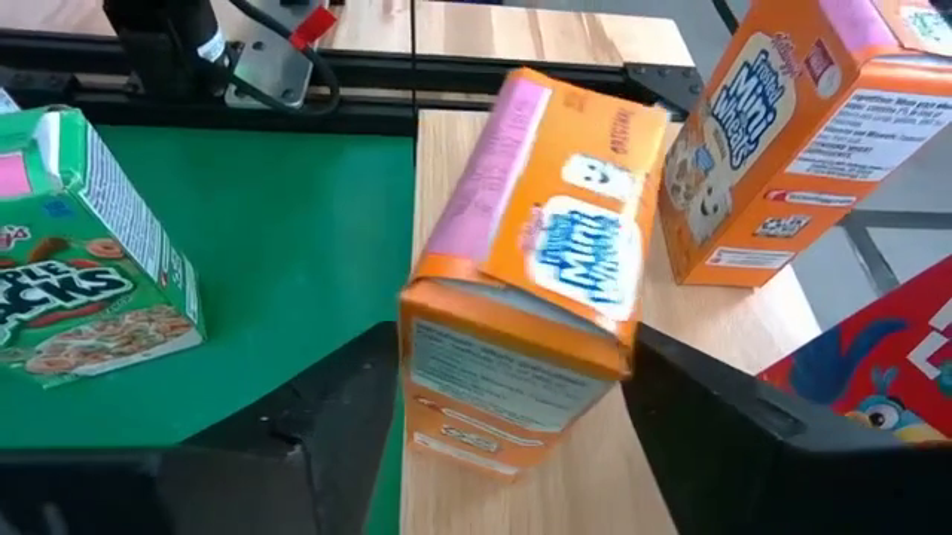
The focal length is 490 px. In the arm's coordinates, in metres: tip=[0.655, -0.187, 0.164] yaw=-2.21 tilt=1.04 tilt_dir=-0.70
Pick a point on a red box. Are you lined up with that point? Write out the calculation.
Red box: at (870, 369)
Spot straight below the gripper: (518, 348)
Offset right in the picture ≈ 0.110 m
Offset up in the picture ≈ 0.011 m, after correcting for the viewing angle (in raw pixels, the point is below the landing spot)
Picture right, in the arm's axes = (cos(yaw), sin(yaw)) = (cos(-2.21), sin(-2.21)) = (-0.597, -0.803)
Picture up, in the arm's axes = (-sin(yaw), cos(yaw)) = (0.803, -0.597)
Move = offset right × picture right + offset up × picture up = 0.110 × (-0.597, -0.803) + 0.011 × (0.803, -0.597) = (-0.057, -0.095) m
Target = tip + move = (0.655, -0.187) + (-0.057, -0.095) = (0.598, -0.282) m
Distance to move = √((-0.057)² + (-0.095)²) = 0.111 m
Lined up (within 0.02 m)? 0.111 ≥ 0.02, so no
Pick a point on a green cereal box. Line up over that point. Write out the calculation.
Green cereal box: at (100, 312)
Spot straight below the gripper: (518, 348)
Offset right in the picture ≈ -0.154 m
Offset up in the picture ≈ 0.054 m
Picture right, in the arm's axes = (cos(yaw), sin(yaw)) = (cos(-2.21), sin(-2.21)) = (-0.597, -0.803)
Picture up, in the arm's axes = (-sin(yaw), cos(yaw)) = (0.803, -0.597)
Move = offset right × picture right + offset up × picture up = -0.154 × (-0.597, -0.803) + 0.054 × (0.803, -0.597) = (0.135, 0.091) m
Target = tip + move = (0.655, -0.187) + (0.135, 0.091) = (0.790, -0.096) m
Distance to move = √(0.135² + 0.091²) = 0.163 m
Lined up before moving (within 0.02 m)? 0.163 ≥ 0.02, so no
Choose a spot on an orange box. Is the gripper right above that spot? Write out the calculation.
Orange box: at (824, 103)
Spot straight below the gripper: (518, 348)
Offset right in the picture ≈ 0.098 m
Offset up in the picture ≈ 0.081 m
Picture right, in the arm's axes = (cos(yaw), sin(yaw)) = (cos(-2.21), sin(-2.21)) = (-0.597, -0.803)
Picture up, in the arm's axes = (-sin(yaw), cos(yaw)) = (0.803, -0.597)
Move = offset right × picture right + offset up × picture up = 0.098 × (-0.597, -0.803) + 0.081 × (0.803, -0.597) = (0.007, -0.127) m
Target = tip + move = (0.655, -0.187) + (0.007, -0.127) = (0.662, -0.314) m
Distance to move = √(0.007² + (-0.127)²) = 0.127 m
Lined up (within 0.02 m)? 0.127 ≥ 0.02, so no
